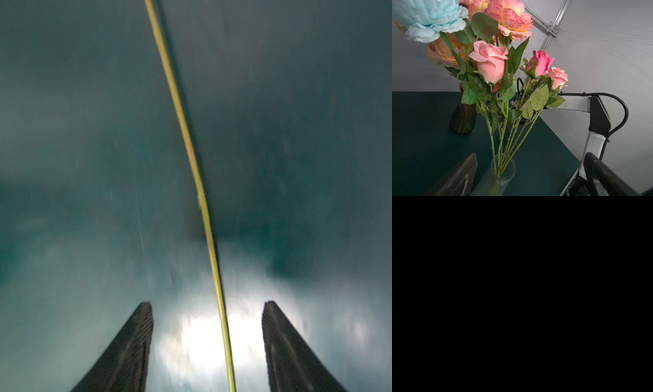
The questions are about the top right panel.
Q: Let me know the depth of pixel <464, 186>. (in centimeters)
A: The camera is 8.4 centimeters from pixel <464, 186>.
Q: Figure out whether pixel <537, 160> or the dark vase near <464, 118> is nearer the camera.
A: That's the dark vase near <464, 118>.
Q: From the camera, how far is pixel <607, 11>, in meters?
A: 0.658 meters.
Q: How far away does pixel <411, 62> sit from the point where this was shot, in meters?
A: Depth: 0.544 meters.
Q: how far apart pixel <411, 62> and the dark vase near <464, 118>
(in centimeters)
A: 34.3 centimeters
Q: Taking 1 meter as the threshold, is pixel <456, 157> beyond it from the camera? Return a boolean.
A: false
